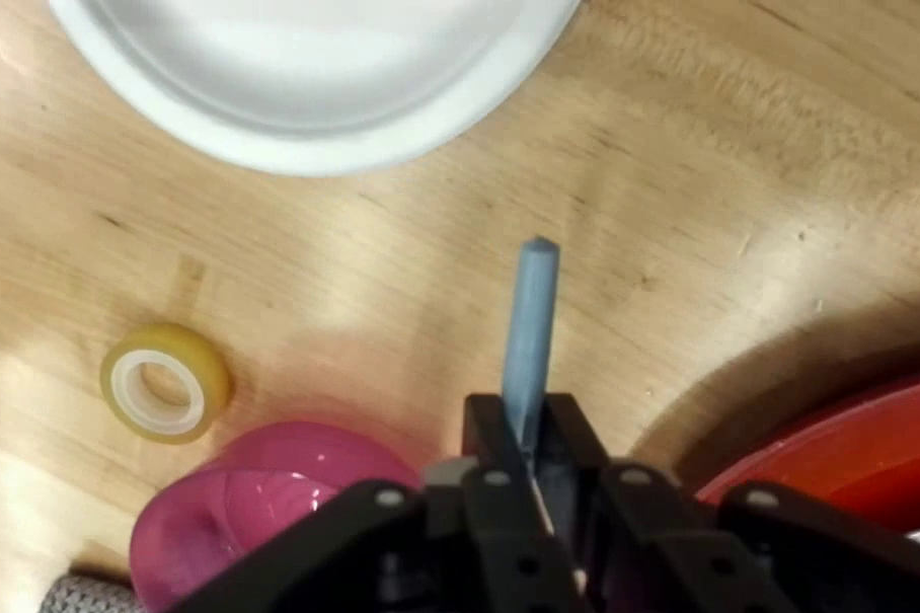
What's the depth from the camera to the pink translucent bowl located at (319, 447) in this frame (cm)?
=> 25.6 centimetres
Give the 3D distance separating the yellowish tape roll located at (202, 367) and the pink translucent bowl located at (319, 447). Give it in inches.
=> 2.0 inches
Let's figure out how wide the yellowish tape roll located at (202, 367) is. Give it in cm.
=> 4.4 centimetres
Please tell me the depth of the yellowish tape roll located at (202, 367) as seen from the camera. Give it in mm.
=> 265 millimetres
